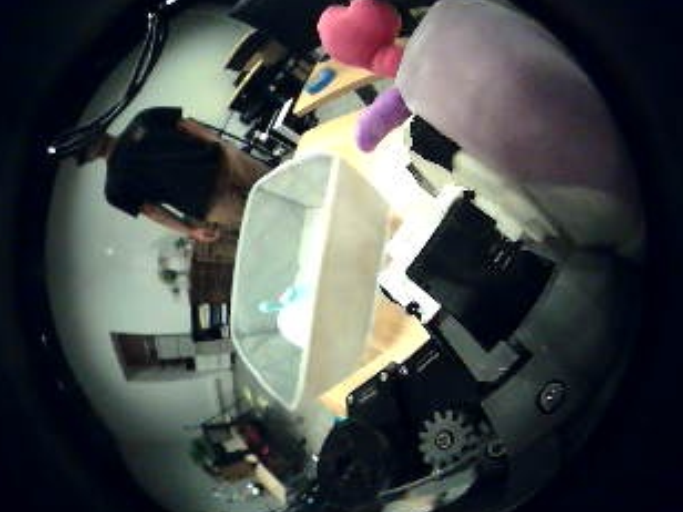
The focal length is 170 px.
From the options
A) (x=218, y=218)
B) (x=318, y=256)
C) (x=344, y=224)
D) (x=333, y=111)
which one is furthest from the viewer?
(x=333, y=111)

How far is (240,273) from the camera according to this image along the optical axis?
0.305m

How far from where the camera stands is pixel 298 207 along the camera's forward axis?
39.3cm

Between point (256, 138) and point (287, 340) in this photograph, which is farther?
point (256, 138)

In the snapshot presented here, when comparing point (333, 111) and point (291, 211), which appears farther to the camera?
point (333, 111)

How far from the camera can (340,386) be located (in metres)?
0.310

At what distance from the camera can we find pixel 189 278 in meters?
1.562

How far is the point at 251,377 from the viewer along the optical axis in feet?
6.525

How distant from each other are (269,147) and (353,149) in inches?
92.15

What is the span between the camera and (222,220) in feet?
2.516

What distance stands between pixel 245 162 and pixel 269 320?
2.473ft

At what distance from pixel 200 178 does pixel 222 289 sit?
1.838 m

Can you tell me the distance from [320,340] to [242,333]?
0.244 metres

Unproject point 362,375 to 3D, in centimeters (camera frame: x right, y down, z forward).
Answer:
(4.2, 23.8, 28.6)

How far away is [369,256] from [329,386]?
0.208 meters

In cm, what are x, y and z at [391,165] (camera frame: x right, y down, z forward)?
(10.0, -18.1, 29.9)

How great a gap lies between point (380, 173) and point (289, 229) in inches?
9.36

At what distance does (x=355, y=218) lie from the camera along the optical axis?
210 mm

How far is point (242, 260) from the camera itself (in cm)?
30.7

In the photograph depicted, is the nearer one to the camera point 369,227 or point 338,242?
point 338,242

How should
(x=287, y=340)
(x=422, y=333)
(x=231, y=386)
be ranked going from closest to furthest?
(x=422, y=333) → (x=287, y=340) → (x=231, y=386)

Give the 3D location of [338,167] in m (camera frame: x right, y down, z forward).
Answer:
(-0.003, -0.097, 0.169)

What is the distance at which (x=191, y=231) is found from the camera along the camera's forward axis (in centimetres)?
72.1
